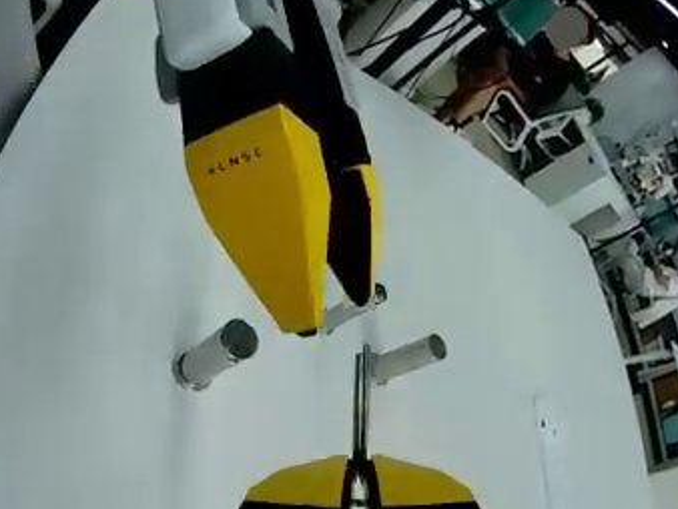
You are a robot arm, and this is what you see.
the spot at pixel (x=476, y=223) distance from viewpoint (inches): 22.2
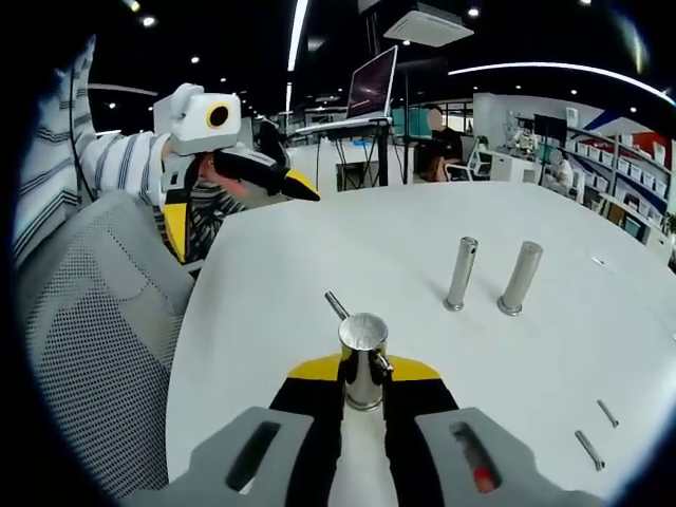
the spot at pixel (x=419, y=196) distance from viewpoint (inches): 17.7
